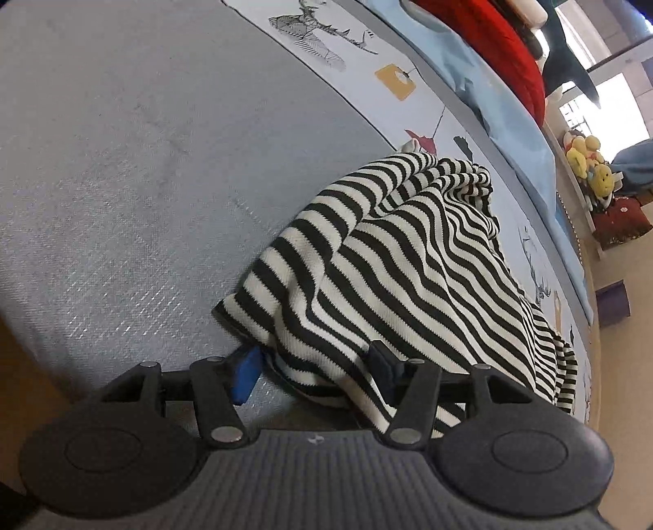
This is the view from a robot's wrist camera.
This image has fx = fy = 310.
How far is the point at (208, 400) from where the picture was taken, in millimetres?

73 millimetres

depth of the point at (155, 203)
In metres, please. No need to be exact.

0.16 metres

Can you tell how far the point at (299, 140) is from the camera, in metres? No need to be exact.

0.24 metres

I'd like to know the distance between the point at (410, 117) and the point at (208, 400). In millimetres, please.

432 millimetres

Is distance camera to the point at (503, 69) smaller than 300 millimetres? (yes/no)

No

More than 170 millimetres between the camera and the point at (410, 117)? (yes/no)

Yes

